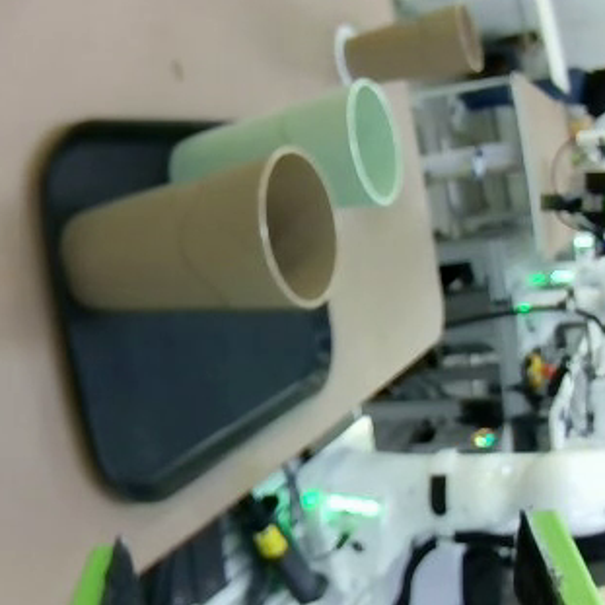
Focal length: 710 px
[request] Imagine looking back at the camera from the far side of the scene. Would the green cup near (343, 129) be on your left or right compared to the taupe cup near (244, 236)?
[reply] Left.
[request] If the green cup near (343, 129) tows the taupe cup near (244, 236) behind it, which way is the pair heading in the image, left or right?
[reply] Right.
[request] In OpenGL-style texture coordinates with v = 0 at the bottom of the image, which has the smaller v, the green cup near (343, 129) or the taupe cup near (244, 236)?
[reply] The taupe cup.
